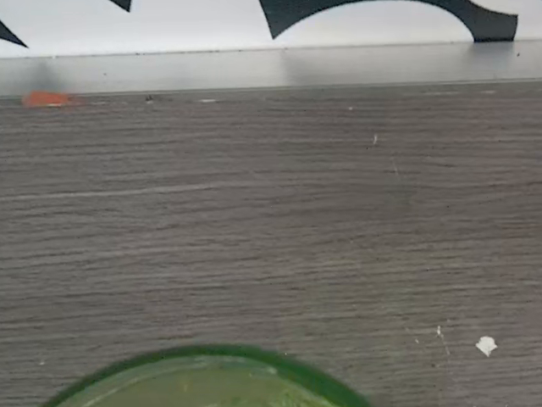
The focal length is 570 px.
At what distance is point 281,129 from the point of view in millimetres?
273

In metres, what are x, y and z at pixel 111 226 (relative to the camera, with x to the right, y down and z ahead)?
(-0.065, 0.011, 0.279)

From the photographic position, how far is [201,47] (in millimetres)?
312

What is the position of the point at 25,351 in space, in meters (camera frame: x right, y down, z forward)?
(-0.096, 0.059, 0.269)

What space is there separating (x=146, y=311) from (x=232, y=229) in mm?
47

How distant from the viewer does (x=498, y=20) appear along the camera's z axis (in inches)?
10.37

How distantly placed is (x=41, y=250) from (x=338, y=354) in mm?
138

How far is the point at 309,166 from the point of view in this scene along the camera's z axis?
0.263 m

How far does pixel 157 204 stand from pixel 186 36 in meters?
0.084

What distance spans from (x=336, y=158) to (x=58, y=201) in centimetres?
12.4

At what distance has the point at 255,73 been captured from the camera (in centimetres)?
29.9

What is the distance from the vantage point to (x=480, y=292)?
0.222m

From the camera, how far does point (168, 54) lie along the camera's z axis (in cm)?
31.5

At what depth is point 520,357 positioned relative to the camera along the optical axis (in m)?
0.208

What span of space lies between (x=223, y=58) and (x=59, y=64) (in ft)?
0.280

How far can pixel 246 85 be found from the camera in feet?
0.975

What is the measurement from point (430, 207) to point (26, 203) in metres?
0.179

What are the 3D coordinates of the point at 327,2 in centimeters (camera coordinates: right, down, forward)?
(2.8, -8.5, 27.2)
